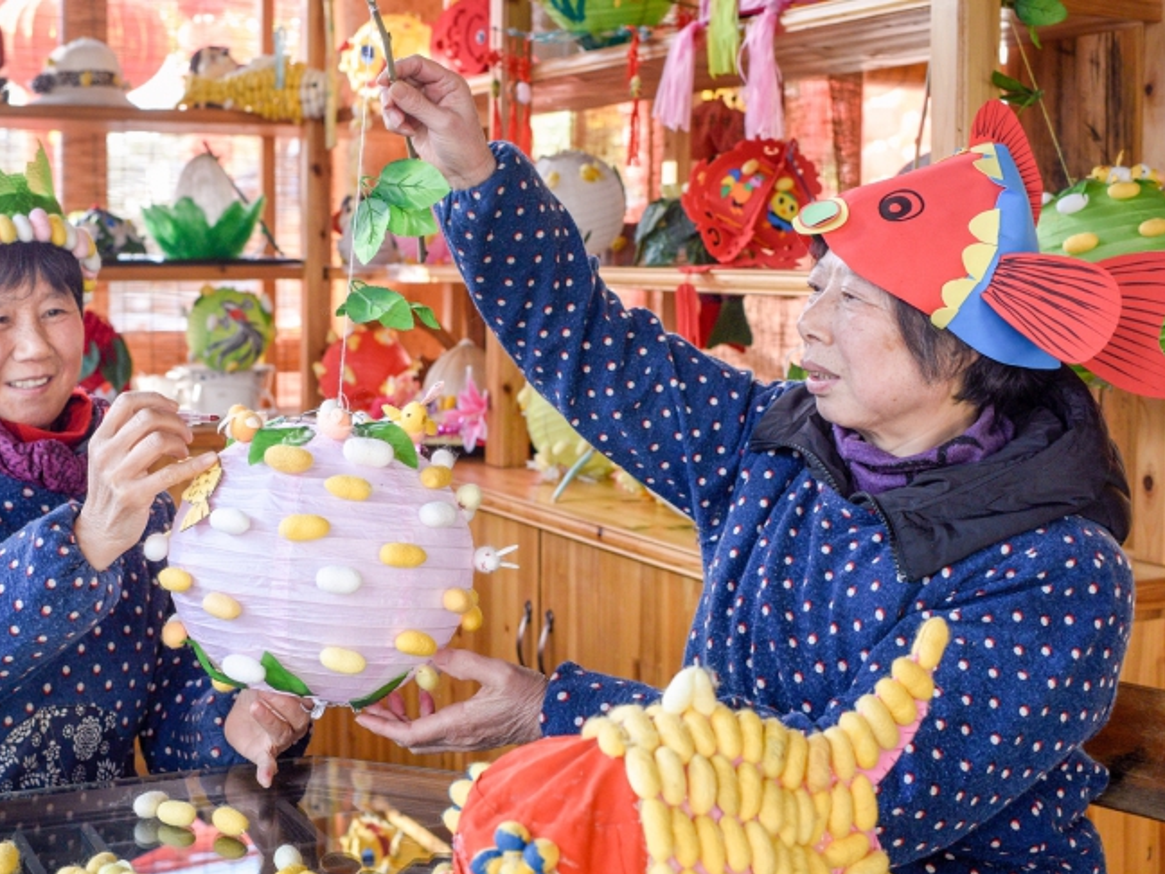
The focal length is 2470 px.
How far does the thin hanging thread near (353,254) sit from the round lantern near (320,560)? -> 36.8 centimeters or so.
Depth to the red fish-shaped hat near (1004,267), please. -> Estimated at 208.9 centimeters.
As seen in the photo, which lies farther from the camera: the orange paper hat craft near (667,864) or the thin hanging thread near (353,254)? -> That would be the thin hanging thread.
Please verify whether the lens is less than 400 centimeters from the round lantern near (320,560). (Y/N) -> Y.
